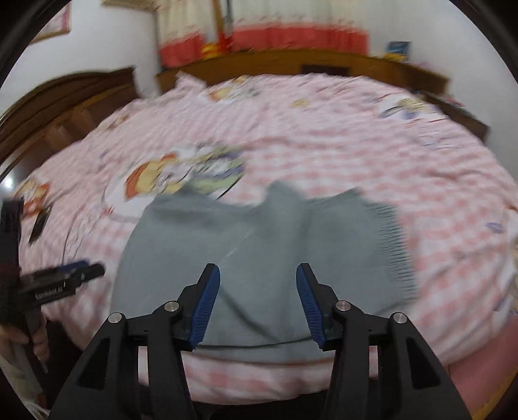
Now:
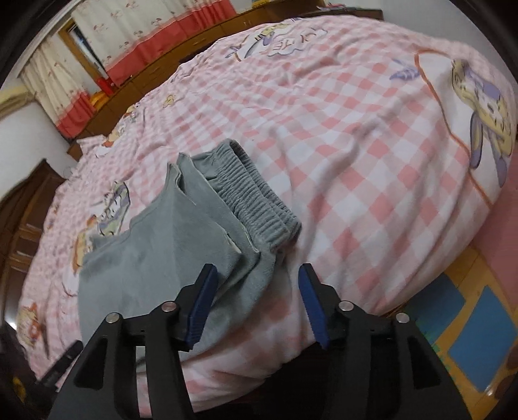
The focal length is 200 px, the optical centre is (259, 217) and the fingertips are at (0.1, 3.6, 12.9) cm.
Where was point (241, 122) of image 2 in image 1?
[382, 184]
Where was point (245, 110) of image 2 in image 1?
[385, 176]
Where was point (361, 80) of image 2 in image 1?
[470, 213]
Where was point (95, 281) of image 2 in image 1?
[174, 230]
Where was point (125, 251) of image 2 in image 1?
[235, 226]
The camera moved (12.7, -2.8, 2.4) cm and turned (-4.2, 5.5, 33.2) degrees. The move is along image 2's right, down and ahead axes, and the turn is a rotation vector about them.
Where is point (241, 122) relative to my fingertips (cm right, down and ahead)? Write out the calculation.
Match in image 1: (382, 184)
Lens distortion: too large to triangulate
Depth ≈ 24.7 cm
Right of the camera ≈ -2.5 cm
Down from the camera ≈ -12.8 cm
From the fingertips = (right, down, depth) - fingertips = (-2.5, -12.8, 24.7) - (0.1, 3.6, 12.9) = (-2.6, -16.4, 11.8) cm
Would closing now pinch that exact spot? no
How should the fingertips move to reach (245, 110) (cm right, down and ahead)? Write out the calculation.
Match in image 1: (385, 176)
Lens distortion: too large to triangulate
Depth ≈ 25.7 cm
Right of the camera ≈ -2.1 cm
Down from the camera ≈ -15.3 cm
From the fingertips = (right, down, depth) - fingertips = (-2.1, -15.3, 25.7) - (0.1, 3.6, 12.9) = (-2.2, -18.9, 12.8) cm
Would closing now pinch that exact spot? no
